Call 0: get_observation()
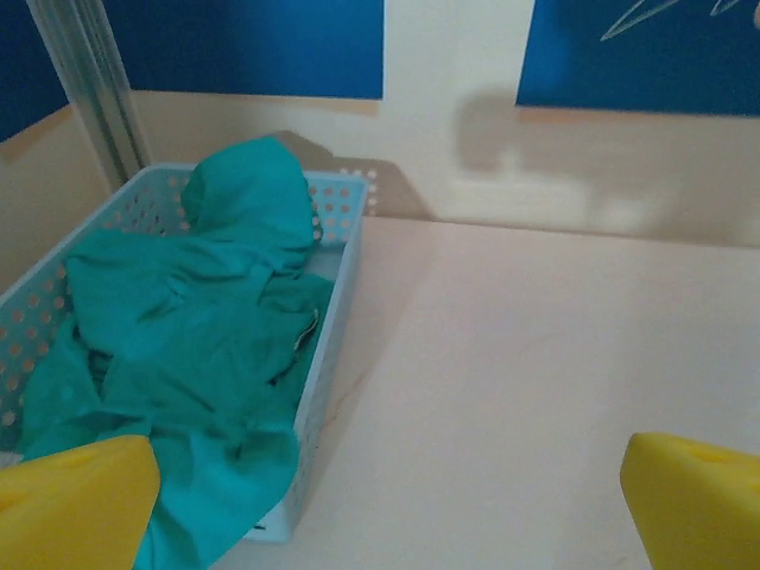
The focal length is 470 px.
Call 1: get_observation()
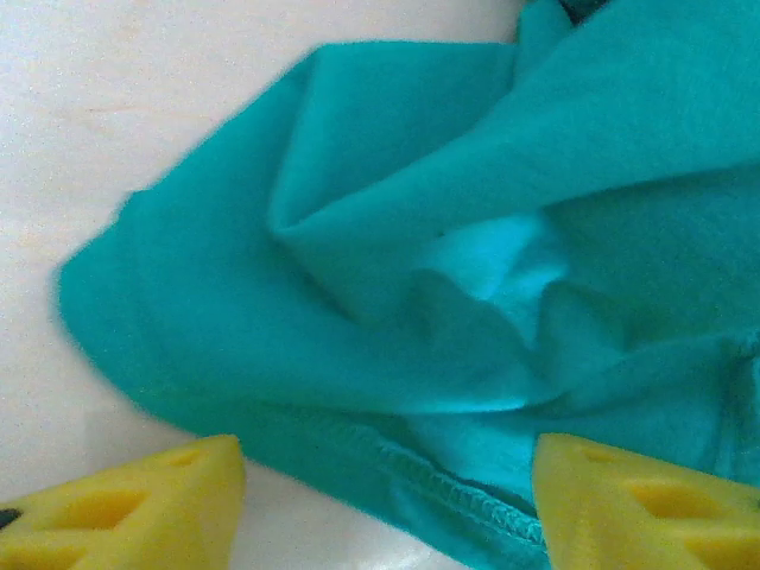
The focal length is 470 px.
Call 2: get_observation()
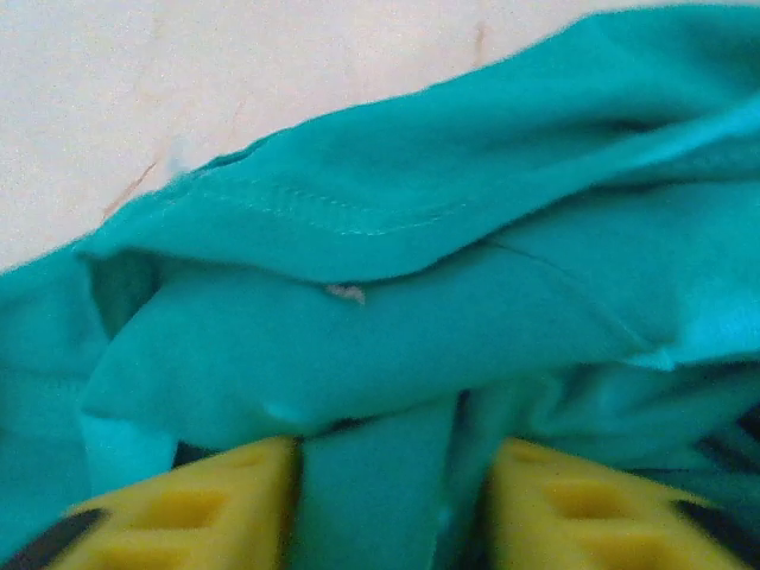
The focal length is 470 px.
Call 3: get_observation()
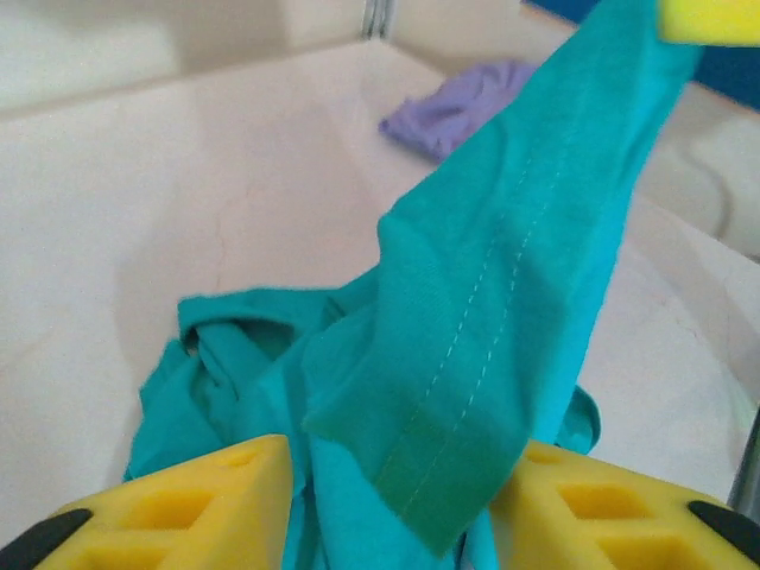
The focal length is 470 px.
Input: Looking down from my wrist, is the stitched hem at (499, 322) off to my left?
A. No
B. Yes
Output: A. No
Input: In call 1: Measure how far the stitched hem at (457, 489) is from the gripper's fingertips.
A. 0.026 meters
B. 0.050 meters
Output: A. 0.026 meters
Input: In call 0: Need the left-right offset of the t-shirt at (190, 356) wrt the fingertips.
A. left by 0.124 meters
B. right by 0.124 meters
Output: A. left by 0.124 meters
